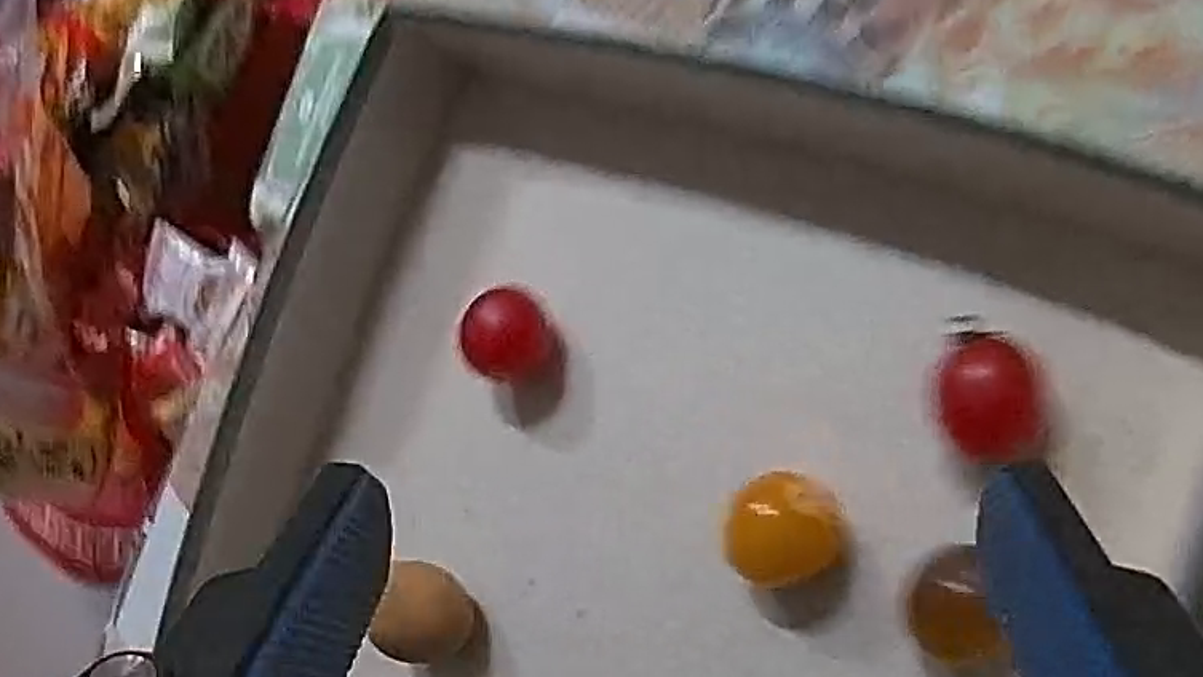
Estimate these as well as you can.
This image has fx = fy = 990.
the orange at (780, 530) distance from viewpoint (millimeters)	171
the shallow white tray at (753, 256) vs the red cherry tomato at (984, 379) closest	red cherry tomato
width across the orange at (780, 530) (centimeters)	2
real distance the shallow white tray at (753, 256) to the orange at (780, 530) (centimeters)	6
